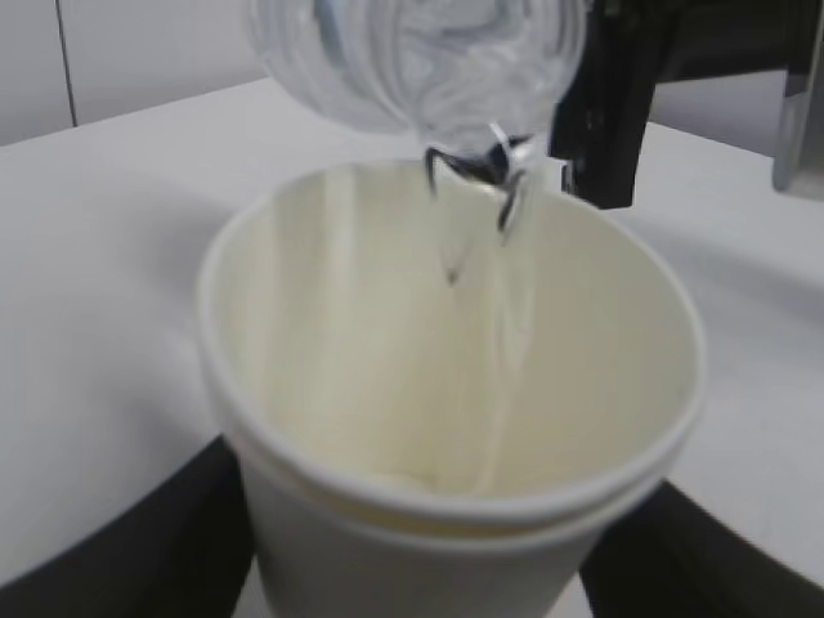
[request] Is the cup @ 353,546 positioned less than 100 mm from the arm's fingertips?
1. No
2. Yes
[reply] 2
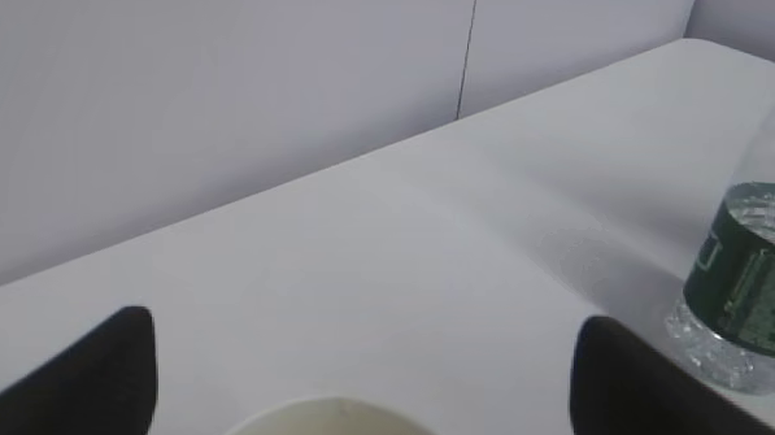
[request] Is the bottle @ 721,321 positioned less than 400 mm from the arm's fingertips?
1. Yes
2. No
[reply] 1
